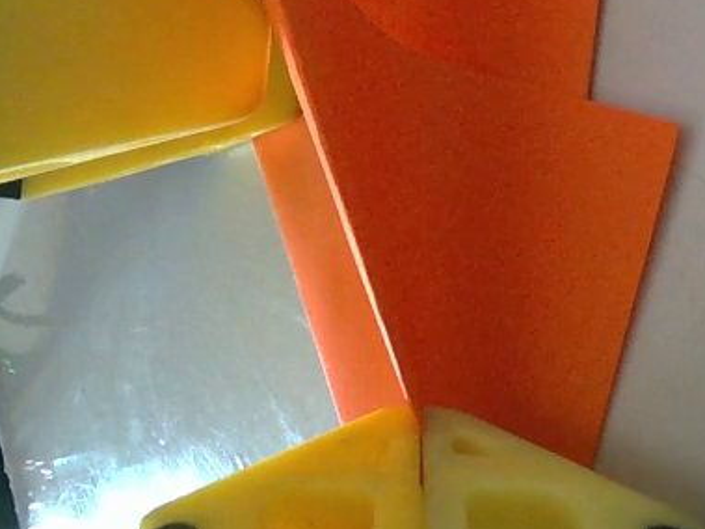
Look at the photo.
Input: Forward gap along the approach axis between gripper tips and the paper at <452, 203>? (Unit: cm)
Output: 2.1 cm
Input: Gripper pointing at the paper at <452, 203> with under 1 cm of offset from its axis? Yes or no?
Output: No
